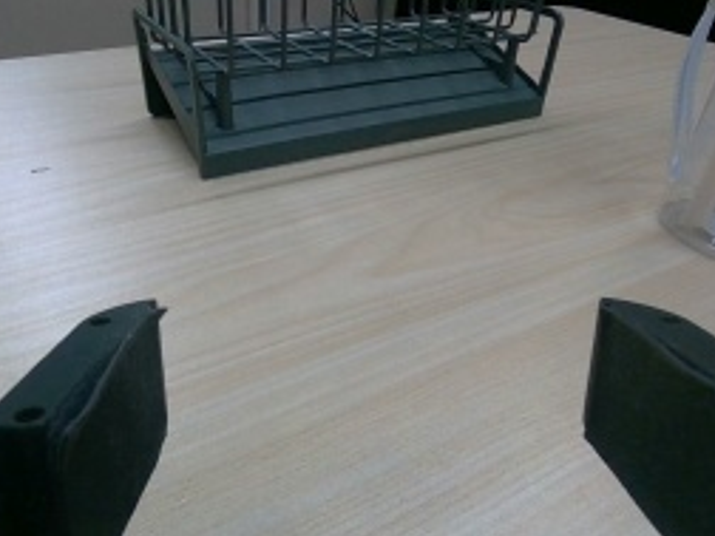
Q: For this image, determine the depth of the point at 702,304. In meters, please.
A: approximately 0.246 m
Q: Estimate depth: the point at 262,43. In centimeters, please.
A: approximately 36.9 cm
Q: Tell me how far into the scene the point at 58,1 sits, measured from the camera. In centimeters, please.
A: approximately 152.1 cm
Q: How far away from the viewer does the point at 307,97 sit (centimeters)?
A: approximately 34.3 cm
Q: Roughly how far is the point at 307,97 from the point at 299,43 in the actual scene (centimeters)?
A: approximately 5.4 cm
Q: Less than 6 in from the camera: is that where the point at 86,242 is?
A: no
